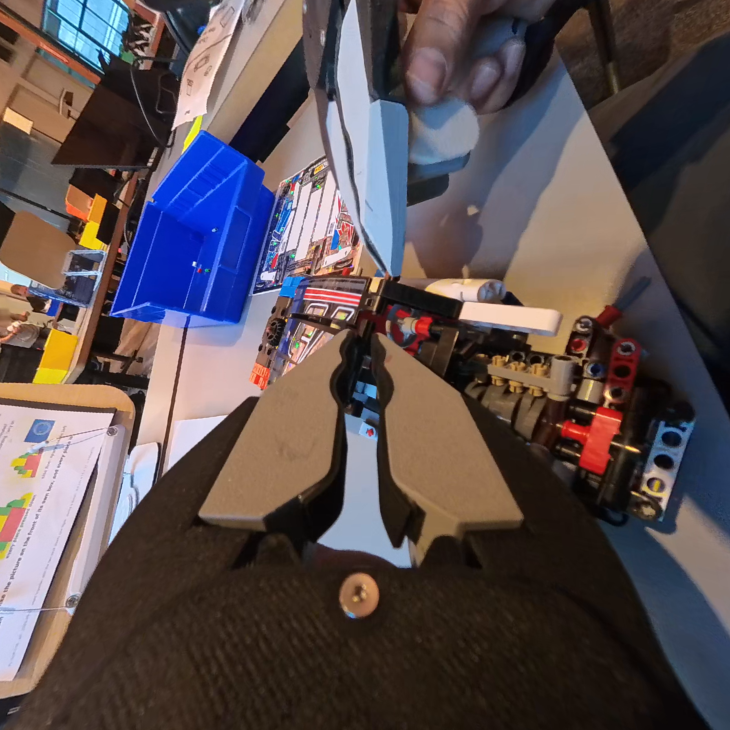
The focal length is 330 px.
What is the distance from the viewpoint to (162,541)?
6.0 cm

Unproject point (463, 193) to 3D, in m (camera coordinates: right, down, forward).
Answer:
(0.066, -0.115, 0.222)

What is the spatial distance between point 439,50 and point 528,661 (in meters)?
0.183

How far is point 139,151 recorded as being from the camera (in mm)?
702

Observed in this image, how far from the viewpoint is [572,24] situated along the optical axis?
97.0cm

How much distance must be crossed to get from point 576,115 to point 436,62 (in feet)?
0.338

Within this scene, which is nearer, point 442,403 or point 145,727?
point 145,727

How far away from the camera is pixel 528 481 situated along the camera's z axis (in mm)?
71

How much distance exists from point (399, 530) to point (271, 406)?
0.046 meters

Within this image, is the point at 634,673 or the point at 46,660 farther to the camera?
the point at 46,660

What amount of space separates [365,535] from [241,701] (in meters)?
0.181

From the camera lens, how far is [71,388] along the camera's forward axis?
466 millimetres

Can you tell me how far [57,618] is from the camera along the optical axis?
14.16 inches

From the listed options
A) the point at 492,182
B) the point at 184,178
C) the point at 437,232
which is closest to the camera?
the point at 492,182

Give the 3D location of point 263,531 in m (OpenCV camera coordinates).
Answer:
(-0.019, 0.032, 0.062)

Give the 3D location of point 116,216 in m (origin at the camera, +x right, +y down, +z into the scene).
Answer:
(-1.369, -0.818, 1.807)

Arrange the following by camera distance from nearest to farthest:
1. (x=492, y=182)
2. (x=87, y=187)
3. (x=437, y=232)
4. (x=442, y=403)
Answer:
1. (x=442, y=403)
2. (x=492, y=182)
3. (x=437, y=232)
4. (x=87, y=187)

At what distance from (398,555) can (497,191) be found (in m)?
0.226

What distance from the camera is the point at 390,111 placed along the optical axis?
12.5cm

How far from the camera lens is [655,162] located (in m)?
0.245

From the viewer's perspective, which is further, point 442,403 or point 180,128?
point 180,128

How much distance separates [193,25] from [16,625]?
91.2 cm

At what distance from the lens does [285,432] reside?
83 millimetres
